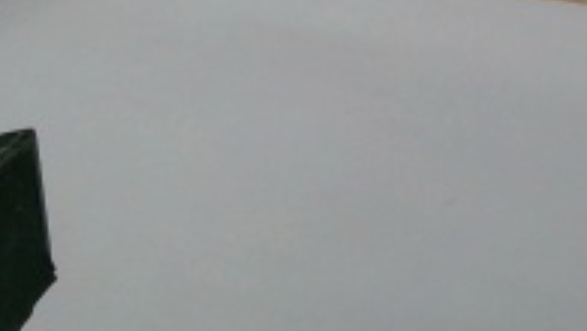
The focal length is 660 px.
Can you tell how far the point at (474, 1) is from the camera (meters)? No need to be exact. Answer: 0.40 m.
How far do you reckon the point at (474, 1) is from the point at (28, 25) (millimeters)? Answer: 274 mm.
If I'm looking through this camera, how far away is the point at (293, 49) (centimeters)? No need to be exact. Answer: 35 cm.
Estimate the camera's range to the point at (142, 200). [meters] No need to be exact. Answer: 0.25 m.
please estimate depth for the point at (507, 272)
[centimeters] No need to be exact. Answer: 22 cm.
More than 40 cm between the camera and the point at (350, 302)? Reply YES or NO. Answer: NO.
